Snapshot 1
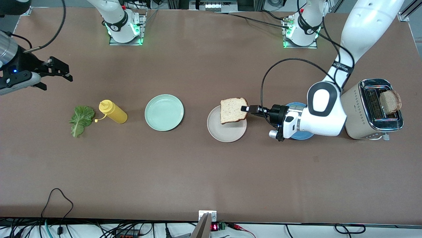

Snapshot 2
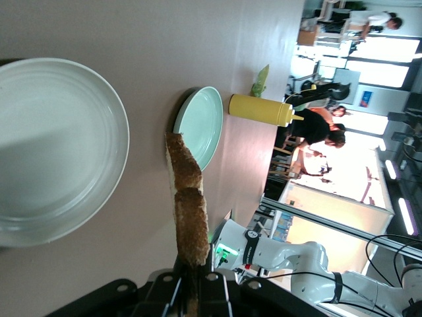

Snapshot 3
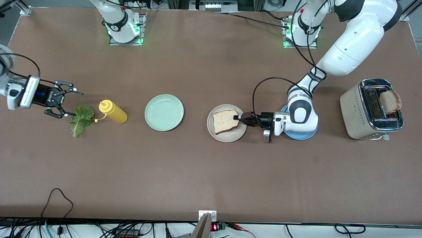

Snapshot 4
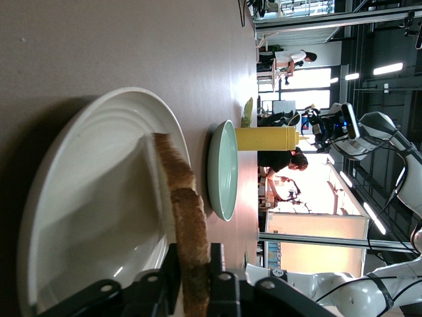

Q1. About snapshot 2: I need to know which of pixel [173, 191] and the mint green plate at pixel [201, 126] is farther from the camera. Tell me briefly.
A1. Looks like the mint green plate at pixel [201, 126].

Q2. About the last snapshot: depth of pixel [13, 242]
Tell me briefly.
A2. About 120 millimeters from the camera.

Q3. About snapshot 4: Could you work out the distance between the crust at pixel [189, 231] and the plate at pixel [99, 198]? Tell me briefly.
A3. About 67 millimeters, straight-line.

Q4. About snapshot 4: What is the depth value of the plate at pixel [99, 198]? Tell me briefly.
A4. Roughly 164 millimeters from the viewpoint.

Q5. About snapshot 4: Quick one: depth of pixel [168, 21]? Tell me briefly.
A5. 291 millimeters or so.

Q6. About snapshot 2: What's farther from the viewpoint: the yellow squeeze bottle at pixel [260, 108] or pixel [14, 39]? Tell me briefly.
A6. The yellow squeeze bottle at pixel [260, 108] is more distant.

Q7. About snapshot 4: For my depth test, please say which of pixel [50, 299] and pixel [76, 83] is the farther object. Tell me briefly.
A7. Pixel [76, 83] is the more distant one.

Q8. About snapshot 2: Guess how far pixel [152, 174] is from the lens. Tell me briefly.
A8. That's 482 millimeters.

